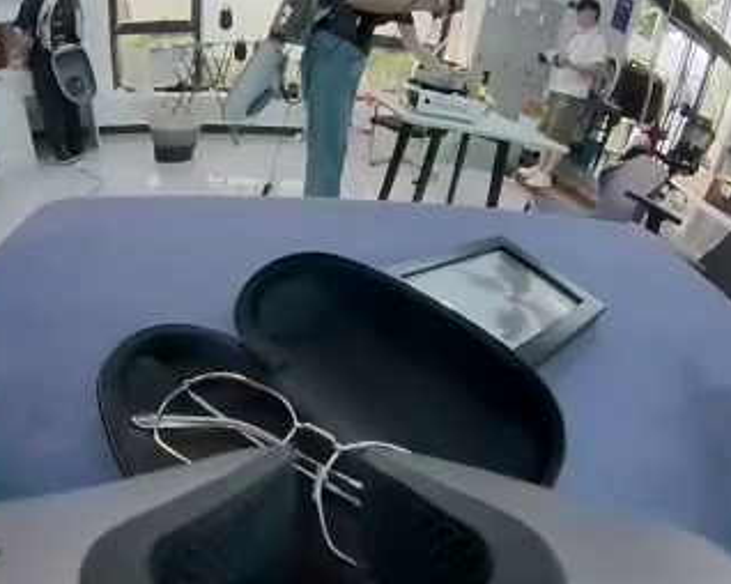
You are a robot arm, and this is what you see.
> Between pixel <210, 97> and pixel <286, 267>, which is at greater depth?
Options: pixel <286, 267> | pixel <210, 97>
pixel <210, 97>
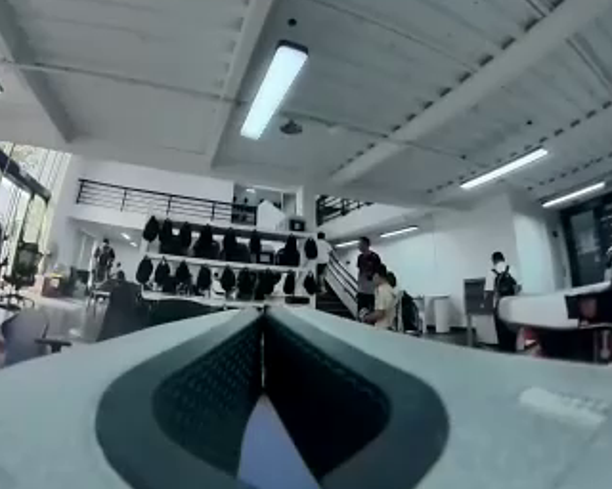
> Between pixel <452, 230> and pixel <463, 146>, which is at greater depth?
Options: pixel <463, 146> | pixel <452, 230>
pixel <452, 230>
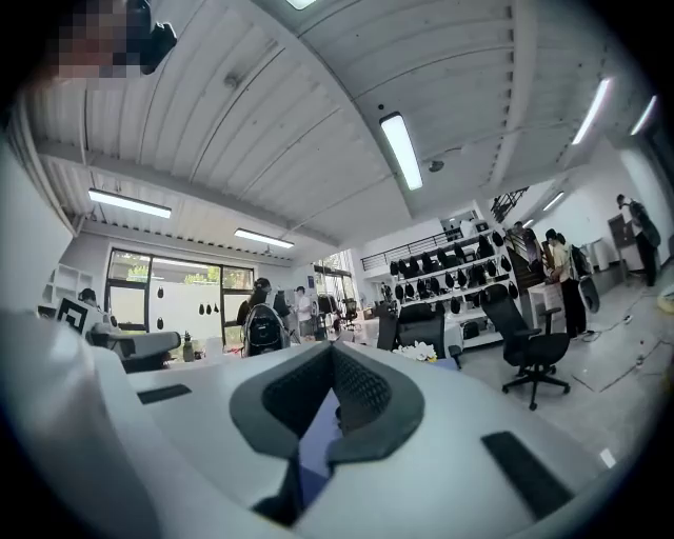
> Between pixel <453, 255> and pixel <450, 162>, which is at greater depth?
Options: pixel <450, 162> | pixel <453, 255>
pixel <453, 255>
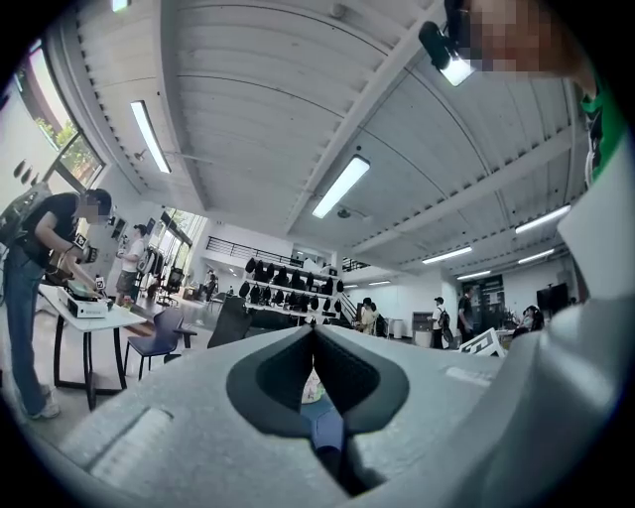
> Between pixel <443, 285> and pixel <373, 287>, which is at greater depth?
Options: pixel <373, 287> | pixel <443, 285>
pixel <373, 287>
